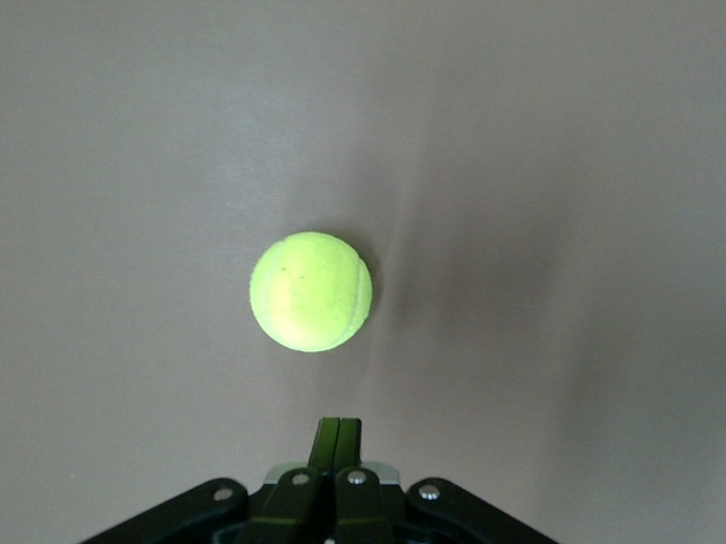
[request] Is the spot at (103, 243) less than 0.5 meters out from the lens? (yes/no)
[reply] yes
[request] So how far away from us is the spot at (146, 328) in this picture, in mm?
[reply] Somewhere near 270 millimeters.
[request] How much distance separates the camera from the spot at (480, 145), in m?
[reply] Around 0.254 meters.
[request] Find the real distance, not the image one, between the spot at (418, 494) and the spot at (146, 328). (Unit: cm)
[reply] Straight line: 22.0 centimeters.
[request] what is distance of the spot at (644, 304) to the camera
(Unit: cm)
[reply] About 27.2 centimeters.
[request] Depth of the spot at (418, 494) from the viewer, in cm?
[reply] The camera is 10.8 centimeters from the spot at (418, 494).
